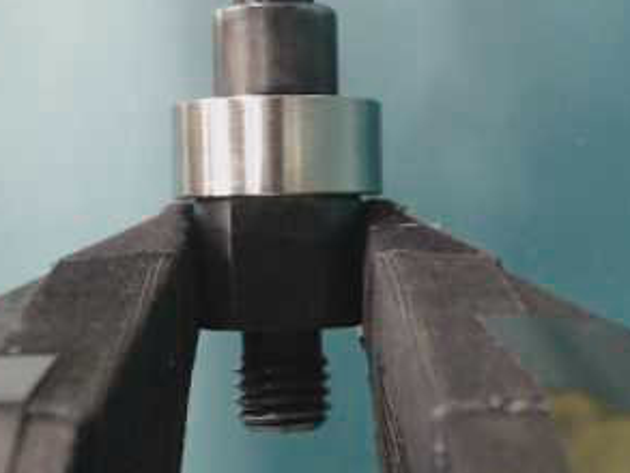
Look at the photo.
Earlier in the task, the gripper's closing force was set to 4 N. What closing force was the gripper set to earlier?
The closing force was set to 4 N.

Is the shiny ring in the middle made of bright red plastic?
No, the shiny ring is silver-coloured and looks like metal.

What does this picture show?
Two dark gripper fingers hold a dark block with a threaded end below it and a shiny metal ring and a grey cylinder above it, against a blurry blue-green background.

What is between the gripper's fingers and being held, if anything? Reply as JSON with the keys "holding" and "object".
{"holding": true, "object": "dark nut-like block on a threaded metal part"}

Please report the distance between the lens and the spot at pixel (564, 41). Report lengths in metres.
0.206 meters

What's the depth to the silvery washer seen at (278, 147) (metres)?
0.150 meters

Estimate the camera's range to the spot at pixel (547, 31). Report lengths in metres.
0.207 meters

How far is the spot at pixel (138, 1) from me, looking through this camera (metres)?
0.215 meters

